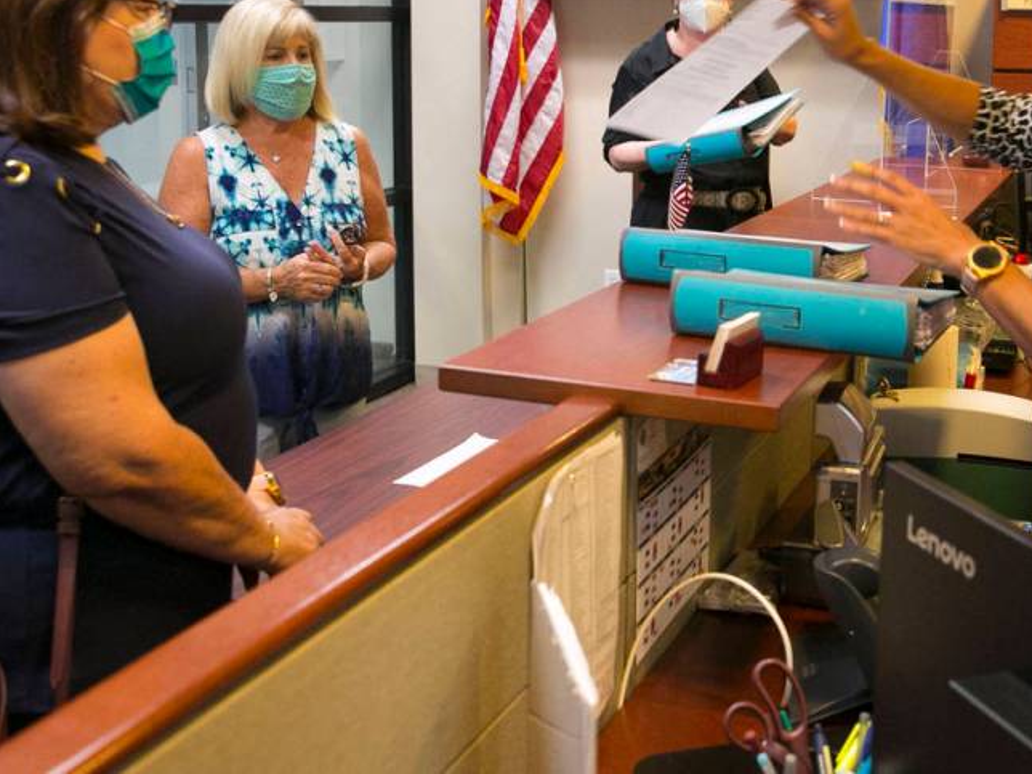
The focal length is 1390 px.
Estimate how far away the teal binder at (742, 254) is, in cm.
204.7
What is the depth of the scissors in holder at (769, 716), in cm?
122.0
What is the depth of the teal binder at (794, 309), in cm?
169.3
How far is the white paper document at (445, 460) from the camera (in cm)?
201.6
